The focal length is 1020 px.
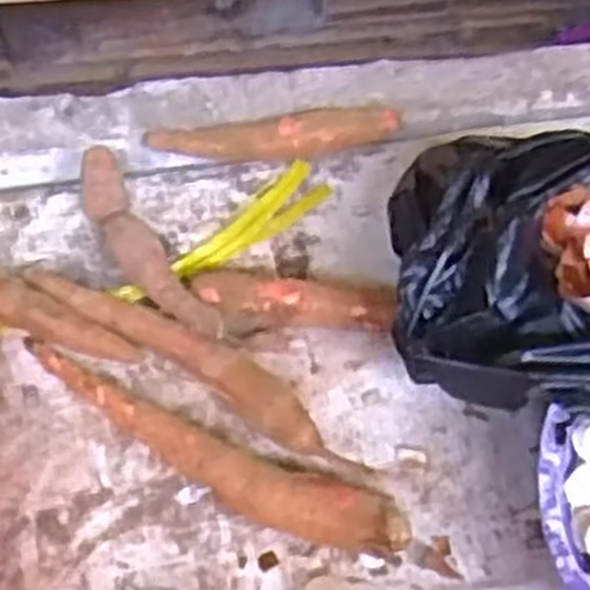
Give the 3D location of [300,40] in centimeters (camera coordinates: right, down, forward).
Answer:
(1.0, -44.4, 175.8)

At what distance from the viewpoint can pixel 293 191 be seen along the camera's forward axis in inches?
30.89

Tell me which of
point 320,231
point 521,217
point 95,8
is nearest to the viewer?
point 521,217

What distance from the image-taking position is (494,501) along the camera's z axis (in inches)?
24.84

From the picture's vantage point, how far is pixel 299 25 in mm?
1754

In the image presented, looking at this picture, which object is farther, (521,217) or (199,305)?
(199,305)

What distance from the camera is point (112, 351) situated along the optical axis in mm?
681

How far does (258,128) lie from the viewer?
2.566ft

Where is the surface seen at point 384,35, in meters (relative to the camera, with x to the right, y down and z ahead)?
(0.160, -0.464, 1.804)

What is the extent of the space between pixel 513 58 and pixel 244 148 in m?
0.261

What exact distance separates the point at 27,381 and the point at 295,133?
277mm

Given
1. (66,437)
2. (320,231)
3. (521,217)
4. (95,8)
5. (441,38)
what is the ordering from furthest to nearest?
(441,38) → (95,8) → (320,231) → (66,437) → (521,217)

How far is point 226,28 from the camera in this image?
1722mm

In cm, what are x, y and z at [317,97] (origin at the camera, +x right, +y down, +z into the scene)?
(1.8, -16.2, 82.8)

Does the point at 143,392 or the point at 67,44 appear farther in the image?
the point at 67,44

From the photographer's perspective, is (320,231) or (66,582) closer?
(66,582)

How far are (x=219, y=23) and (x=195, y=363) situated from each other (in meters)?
1.173

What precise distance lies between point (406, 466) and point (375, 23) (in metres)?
1.290

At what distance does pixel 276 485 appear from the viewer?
60.5 cm

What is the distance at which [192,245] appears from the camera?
2.482 feet

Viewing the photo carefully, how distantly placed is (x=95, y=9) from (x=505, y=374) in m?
1.253

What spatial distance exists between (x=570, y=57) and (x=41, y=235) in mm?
469

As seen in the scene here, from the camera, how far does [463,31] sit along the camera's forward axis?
6.026 ft
